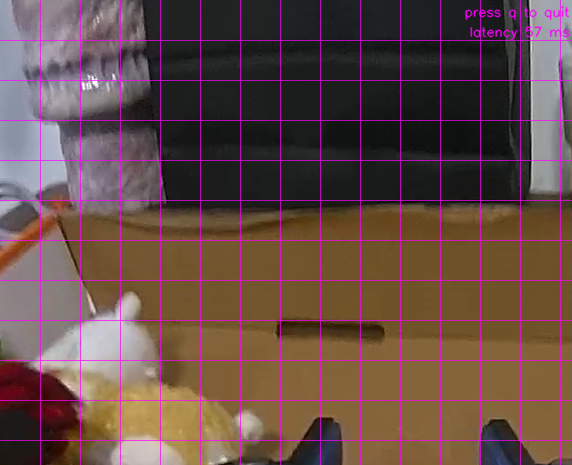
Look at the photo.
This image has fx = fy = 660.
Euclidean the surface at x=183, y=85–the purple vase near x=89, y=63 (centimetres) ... 9
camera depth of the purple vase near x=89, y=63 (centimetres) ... 49
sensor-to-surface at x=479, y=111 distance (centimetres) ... 37
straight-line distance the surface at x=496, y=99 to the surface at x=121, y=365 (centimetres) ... 25
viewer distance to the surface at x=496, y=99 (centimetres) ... 36
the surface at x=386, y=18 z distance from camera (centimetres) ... 38
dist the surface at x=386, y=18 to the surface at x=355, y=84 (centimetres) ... 5
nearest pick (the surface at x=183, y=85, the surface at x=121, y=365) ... surface at x=121, y=365
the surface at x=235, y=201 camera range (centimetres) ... 48
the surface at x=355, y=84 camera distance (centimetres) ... 41
